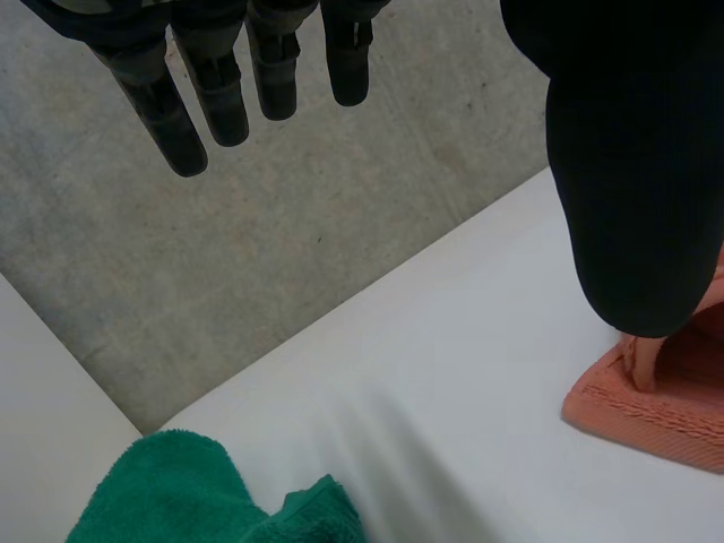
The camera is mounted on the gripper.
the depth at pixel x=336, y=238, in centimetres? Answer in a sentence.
The distance between the lens and pixel x=336, y=238 is 65.9 cm.
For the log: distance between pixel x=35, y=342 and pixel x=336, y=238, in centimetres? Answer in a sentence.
Measured in 3D, the distance from pixel x=35, y=342 to pixel x=336, y=238 is 39.8 cm.
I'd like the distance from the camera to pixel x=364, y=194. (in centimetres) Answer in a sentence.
From where the picture was taken, pixel x=364, y=194 is about 66.1 cm away.
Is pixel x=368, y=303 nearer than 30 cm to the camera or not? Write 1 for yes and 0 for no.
0
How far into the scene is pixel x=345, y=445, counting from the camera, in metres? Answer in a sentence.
The distance between the lens and pixel x=345, y=445 is 0.368 m.
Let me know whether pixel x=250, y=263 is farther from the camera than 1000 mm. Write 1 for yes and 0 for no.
0
